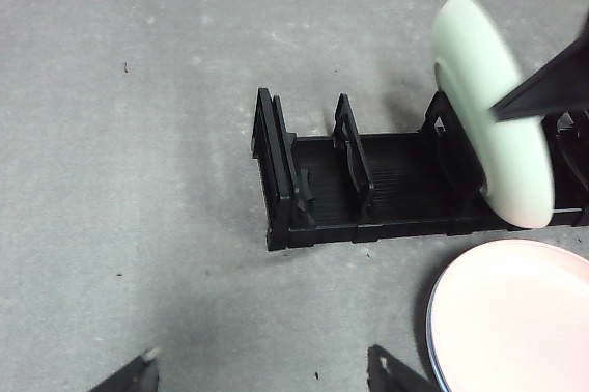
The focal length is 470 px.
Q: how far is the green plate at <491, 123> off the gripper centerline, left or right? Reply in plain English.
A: Measured left/right from the fingertips, the green plate at <491, 123> sits 15.2 centimetres right.
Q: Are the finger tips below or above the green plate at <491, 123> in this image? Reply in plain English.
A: In the image, the finger tips are below the green plate at <491, 123>.
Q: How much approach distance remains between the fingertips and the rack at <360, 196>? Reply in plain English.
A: To be level with the rack at <360, 196>, the gripper must still advance 27.6 centimetres.
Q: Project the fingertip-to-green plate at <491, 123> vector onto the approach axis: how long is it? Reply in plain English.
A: Ignoring sideways offset, the green plate at <491, 123> is ahead of the fingertips along the tool axis by 22.6 centimetres.
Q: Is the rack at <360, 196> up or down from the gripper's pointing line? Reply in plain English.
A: In the tool frame, pointing straight at the rack at <360, 196> requires the gripper to move down.
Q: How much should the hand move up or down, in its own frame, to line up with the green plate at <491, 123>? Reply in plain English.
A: In the gripper's frame, the green plate at <491, 123> sits relative to its pointing line, up or down, at 3.8 centimetres up.
